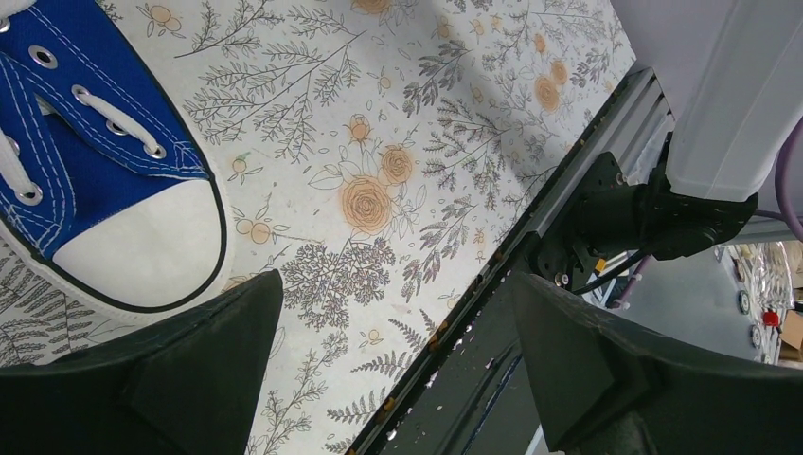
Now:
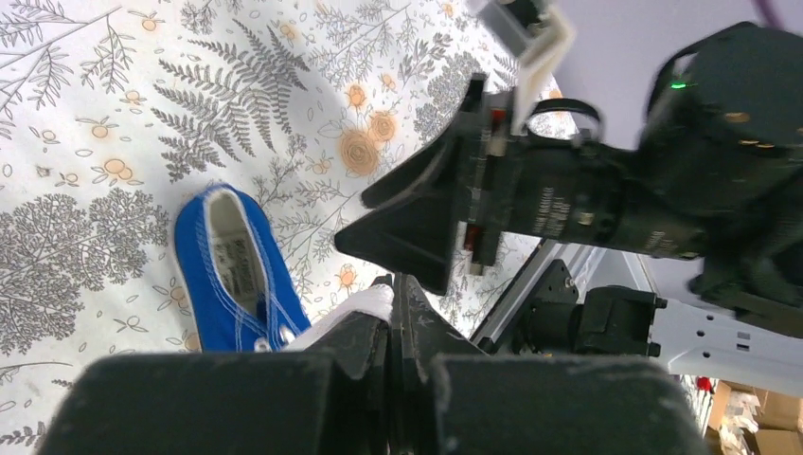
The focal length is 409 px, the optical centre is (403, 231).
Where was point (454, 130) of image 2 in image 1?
moved
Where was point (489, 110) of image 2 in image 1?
moved
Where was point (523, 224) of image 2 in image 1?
moved
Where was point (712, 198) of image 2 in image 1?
moved
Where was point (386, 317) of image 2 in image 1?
moved
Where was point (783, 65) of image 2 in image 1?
moved
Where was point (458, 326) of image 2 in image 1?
[498, 211]
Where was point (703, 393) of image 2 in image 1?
[771, 330]
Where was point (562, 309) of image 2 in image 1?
[620, 193]
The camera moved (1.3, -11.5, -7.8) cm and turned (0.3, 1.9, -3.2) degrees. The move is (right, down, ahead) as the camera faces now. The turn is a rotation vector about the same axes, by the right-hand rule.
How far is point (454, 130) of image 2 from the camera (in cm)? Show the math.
Match in image 1: it moved, so can't triangulate
Estimated depth ≈ 18.4 cm
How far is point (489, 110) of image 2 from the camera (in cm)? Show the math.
Match in image 1: it moved, so can't triangulate
Estimated depth ≈ 19.2 cm
